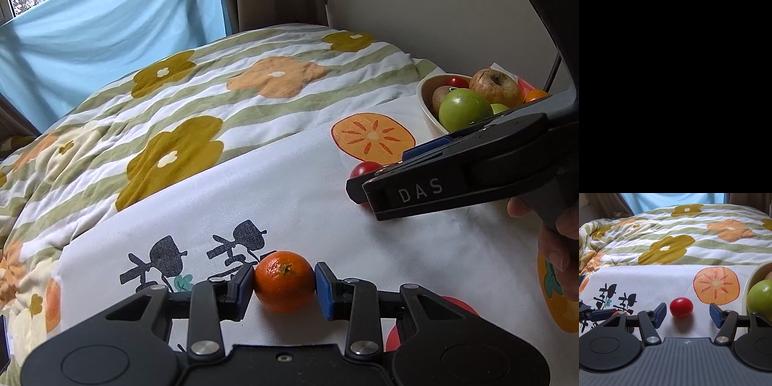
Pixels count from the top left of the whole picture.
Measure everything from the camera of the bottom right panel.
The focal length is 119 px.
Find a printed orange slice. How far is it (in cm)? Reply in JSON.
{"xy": [715, 285], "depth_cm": 19.9}
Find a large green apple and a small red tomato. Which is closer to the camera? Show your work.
Large green apple: at (767, 298), depth ≈ 10.6 cm
Small red tomato: at (681, 307), depth ≈ 15.8 cm
Compare the depths: 10.6 < 15.8
Closer to the camera: large green apple
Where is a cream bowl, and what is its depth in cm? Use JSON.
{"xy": [748, 281], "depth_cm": 15.4}
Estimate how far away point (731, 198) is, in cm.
100.3
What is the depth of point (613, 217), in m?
1.228
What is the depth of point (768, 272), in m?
0.167
